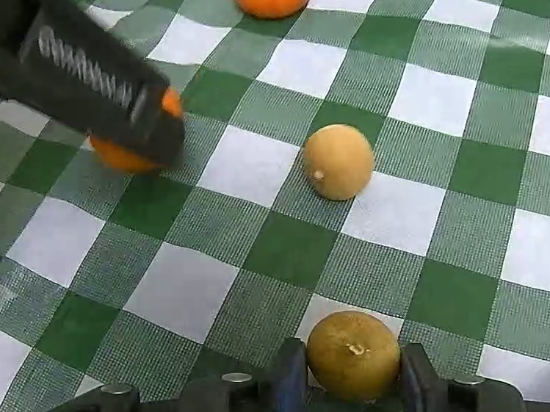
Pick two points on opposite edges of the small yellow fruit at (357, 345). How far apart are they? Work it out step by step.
Actual span ≈ 2.2 cm
Endpoints: (333, 394), (372, 317)
Span in pixels = sqrt((372 - 333)^2 + (394 - 317)^2) = 86 px
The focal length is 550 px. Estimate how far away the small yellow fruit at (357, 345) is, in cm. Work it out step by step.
Depth = focal length * actual span / span in pixels = 550 * 2.2 / 86 = 14.1 cm
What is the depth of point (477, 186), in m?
0.215
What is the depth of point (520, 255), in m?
0.199
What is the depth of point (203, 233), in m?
0.204
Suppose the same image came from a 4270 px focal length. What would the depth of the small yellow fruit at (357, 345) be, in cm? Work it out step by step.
Depth = focal length * actual span / span in pixels = 4270 * 2.2 / 86 = 109.2 cm
